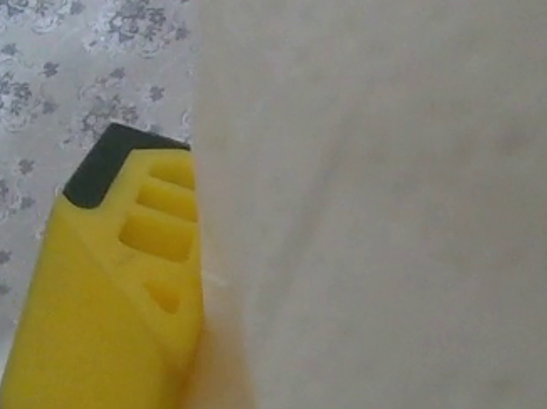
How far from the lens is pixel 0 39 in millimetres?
583

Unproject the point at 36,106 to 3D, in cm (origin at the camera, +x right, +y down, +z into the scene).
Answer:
(-19.8, -8.2, 59.9)

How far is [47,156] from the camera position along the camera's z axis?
2.002ft

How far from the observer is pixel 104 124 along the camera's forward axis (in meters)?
0.607

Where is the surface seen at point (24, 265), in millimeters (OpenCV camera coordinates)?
(-223, 57, 631)

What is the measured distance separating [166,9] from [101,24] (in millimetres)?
55

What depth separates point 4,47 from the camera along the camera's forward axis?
0.585 m

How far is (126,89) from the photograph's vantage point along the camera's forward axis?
0.603 metres

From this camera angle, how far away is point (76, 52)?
0.591 metres

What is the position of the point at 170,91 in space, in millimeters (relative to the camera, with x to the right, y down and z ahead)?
(-88, -99, 607)

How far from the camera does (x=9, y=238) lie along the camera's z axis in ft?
2.046

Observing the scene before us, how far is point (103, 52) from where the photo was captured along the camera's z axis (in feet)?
1.947

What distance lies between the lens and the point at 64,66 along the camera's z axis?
59.3 centimetres
